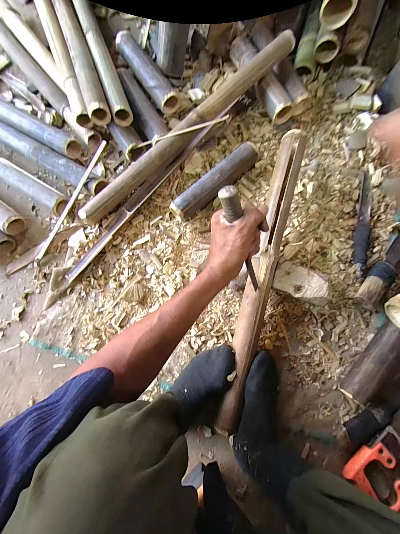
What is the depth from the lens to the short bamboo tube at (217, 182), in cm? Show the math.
Edge pixels: (175, 215), (255, 149)
Real size across the view ≈ 26.5 cm
Apparent size = √((255 − 175)² + (215 − 149)²) = 104 px
Focal length ≈ 220 px
Distance from the camera = focal length × real size / apparent size = 220 × 26.5 / 104 = 56.1 cm
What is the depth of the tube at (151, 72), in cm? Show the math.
Edge pixels: (119, 31), (175, 111)
Real size across the view ≈ 27.1 cm
Apparent size = √((175 − 119)² + (111 − 31)²) = 98 px
Distance from the camera = focal length × real size / apparent size = 220 × 27.1 / 98 = 60.8 cm
